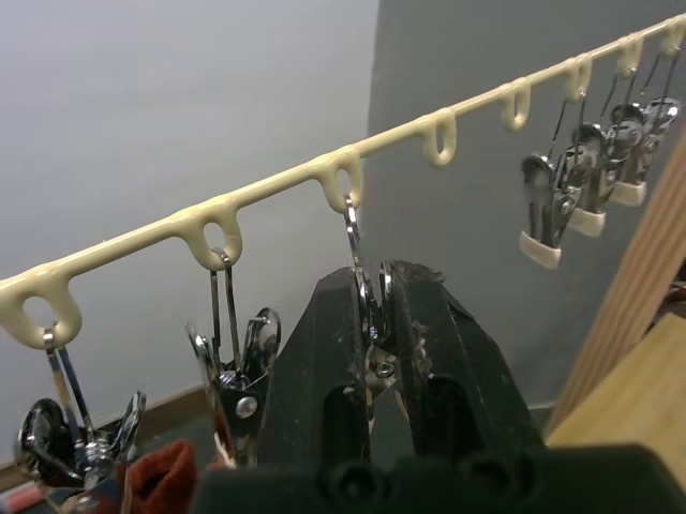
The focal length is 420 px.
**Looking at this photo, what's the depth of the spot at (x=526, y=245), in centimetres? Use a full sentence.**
Looking through the camera, the spot at (x=526, y=245) is about 18.2 cm away.

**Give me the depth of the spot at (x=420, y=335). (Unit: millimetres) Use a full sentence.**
Along the camera's viewing axis, the spot at (x=420, y=335) is 71 mm out.

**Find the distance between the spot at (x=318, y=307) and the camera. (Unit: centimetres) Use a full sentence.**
In camera coordinates, the spot at (x=318, y=307) has a depth of 8.3 cm.

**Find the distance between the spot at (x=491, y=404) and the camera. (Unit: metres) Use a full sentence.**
The camera sees the spot at (x=491, y=404) at a depth of 0.062 m.

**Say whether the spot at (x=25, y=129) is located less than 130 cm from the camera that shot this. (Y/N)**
Y

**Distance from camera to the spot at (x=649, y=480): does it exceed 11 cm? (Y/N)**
N

